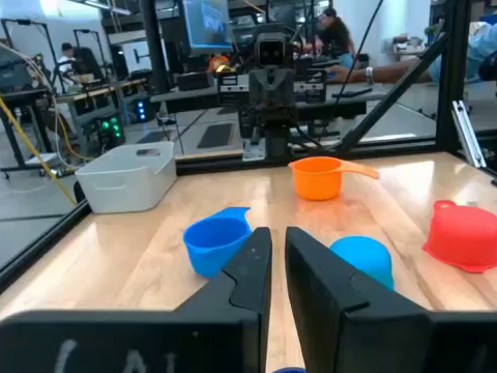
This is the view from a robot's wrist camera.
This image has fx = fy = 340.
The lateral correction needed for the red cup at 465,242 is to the right.
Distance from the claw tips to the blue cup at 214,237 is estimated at 326mm.
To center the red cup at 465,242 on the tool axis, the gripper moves 218mm right and 117mm down.
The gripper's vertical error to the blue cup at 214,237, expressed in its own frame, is 149mm down.
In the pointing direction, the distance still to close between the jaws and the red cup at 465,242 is 215mm.
